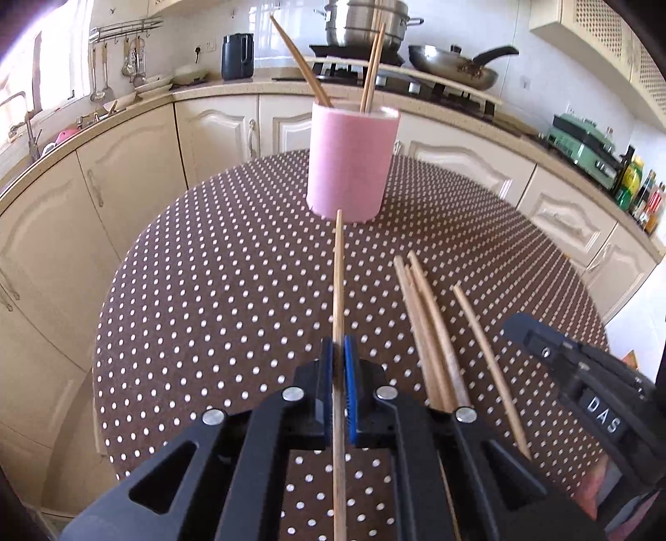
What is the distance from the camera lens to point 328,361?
0.323 feet

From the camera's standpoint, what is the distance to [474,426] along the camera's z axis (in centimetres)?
5.9

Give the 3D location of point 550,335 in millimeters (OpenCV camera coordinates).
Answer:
(124, 33, 105)

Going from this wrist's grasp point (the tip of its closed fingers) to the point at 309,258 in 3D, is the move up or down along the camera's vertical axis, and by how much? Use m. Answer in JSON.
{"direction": "up", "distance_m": 0.051}

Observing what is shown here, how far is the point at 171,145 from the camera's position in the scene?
750 millimetres

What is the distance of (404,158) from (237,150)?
62.7 centimetres

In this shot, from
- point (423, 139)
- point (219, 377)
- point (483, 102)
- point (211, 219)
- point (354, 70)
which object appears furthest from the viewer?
point (354, 70)

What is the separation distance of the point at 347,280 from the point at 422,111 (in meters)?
0.553

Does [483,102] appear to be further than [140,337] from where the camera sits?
Yes

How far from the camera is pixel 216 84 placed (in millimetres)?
655

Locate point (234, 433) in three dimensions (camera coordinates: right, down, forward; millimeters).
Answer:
(-31, 47, 63)

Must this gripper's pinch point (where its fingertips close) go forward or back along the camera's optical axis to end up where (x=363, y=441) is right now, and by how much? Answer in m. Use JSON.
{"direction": "back", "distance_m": 0.066}

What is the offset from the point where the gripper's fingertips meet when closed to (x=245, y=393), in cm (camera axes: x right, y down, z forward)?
(-5.2, 3.2, 0.2)

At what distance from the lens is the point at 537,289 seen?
22.0cm

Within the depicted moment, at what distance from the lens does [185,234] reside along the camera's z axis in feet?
0.718

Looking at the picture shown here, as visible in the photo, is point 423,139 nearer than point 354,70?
Yes

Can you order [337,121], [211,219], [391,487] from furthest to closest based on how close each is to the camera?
[211,219], [337,121], [391,487]

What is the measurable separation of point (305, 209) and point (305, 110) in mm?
529

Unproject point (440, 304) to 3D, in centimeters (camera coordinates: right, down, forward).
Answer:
(8.4, 2.1, 19.3)

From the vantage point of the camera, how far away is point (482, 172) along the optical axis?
56.4 centimetres

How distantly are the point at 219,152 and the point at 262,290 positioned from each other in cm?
85.0

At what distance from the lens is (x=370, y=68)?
0.207 m

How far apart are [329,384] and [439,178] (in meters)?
0.383

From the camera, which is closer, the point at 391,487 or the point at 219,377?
the point at 391,487

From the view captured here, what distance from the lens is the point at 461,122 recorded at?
486 millimetres

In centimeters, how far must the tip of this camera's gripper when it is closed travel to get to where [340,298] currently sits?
2.8

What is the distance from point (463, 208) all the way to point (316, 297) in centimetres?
24.9
